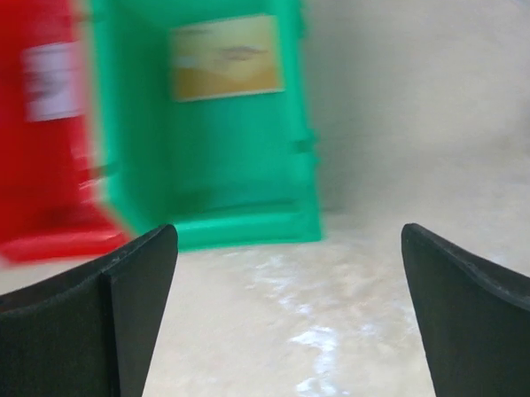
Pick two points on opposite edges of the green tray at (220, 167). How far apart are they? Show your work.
Physical span ≈ 12.1 cm
Edges: (94, 115), (305, 99)
Apparent span = √((305 − 94)² + (115 − 99)²) = 212 px
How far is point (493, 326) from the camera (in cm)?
8.1
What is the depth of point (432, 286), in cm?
11.6
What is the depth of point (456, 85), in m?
0.261
